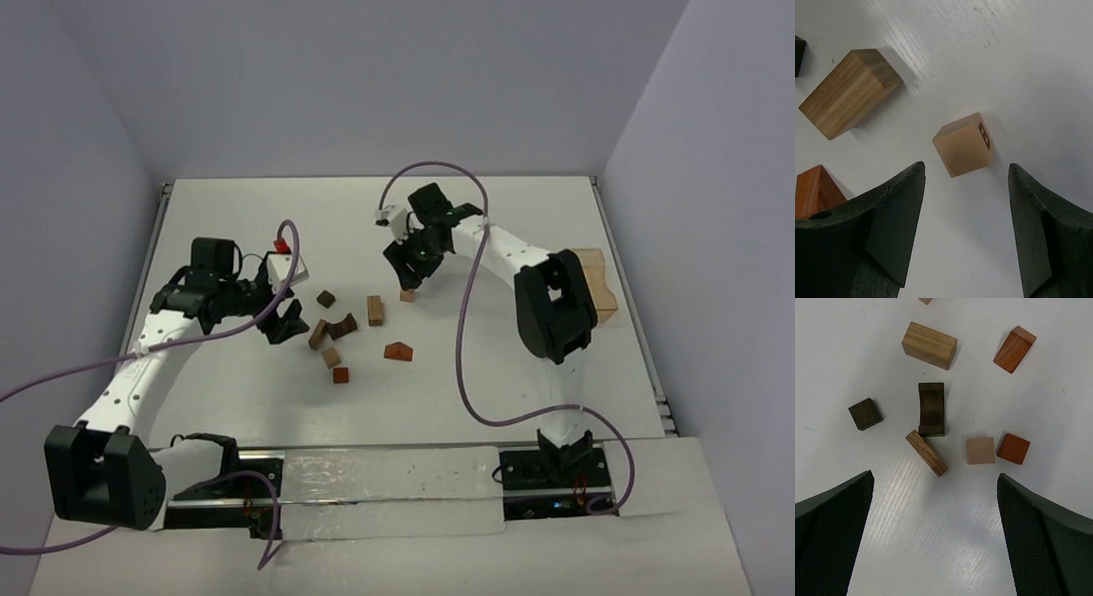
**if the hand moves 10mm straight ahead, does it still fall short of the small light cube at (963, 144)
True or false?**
True

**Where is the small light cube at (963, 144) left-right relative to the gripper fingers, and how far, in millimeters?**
Left by 2mm

